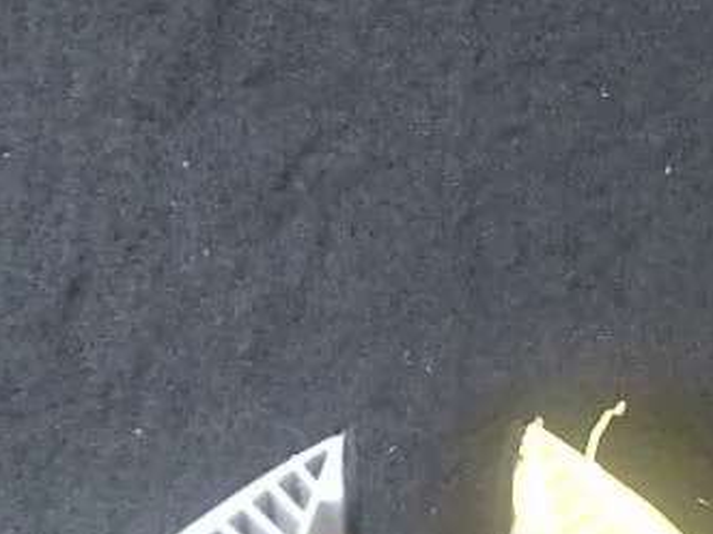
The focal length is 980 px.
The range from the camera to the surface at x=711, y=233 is 0.169 m.
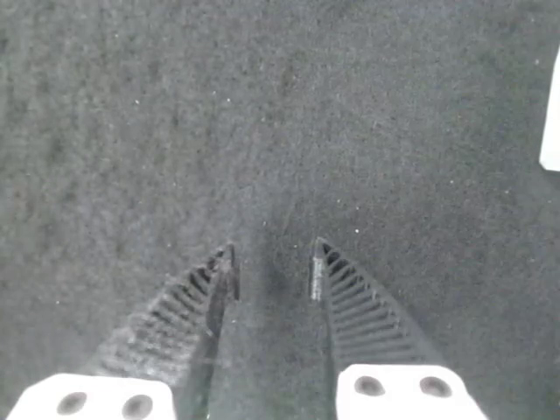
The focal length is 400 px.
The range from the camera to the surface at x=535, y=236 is 0.132 m.
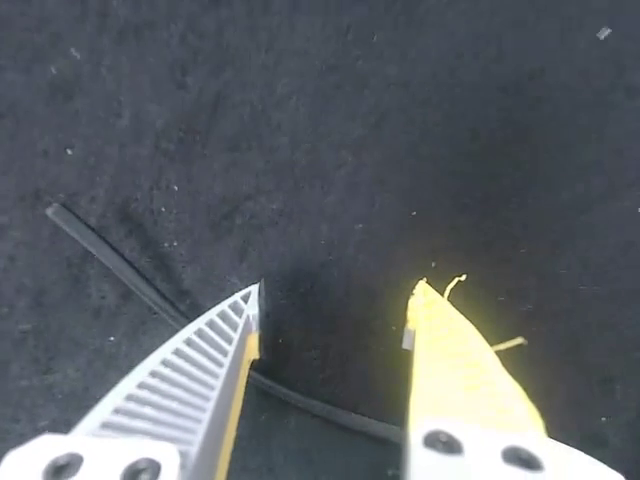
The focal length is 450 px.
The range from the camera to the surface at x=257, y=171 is 0.144 m.
